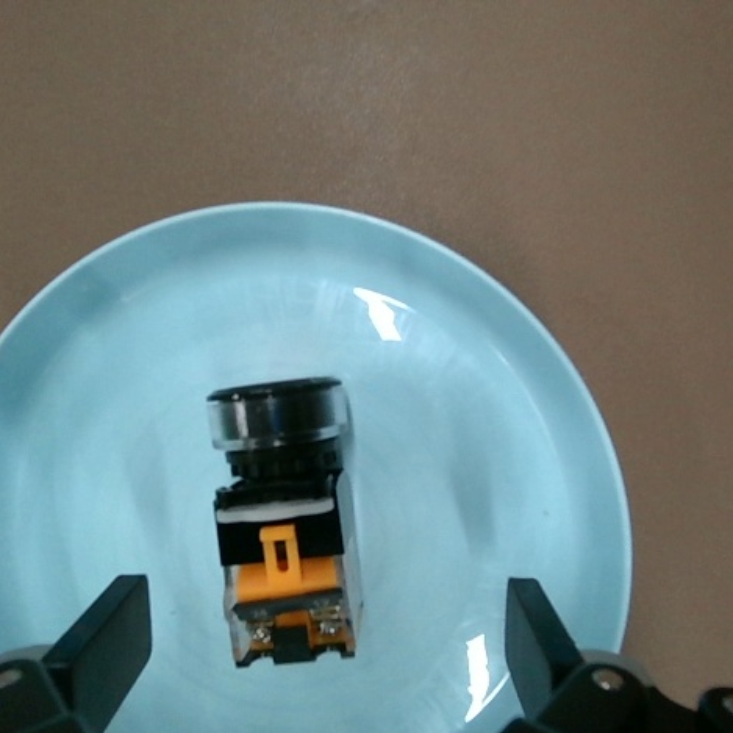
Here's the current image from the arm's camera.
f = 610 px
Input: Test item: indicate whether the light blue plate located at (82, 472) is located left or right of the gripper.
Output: From what I can see, left.
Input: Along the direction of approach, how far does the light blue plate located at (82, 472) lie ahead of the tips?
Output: Something like 15 millimeters.
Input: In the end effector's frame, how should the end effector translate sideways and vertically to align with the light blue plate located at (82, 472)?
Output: It's 73 millimeters left and 34 millimeters up.
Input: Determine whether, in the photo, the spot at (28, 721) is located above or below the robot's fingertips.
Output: The spot at (28, 721) appears below the robot's fingertips in the photo.
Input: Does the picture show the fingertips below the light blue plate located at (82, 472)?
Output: Yes.
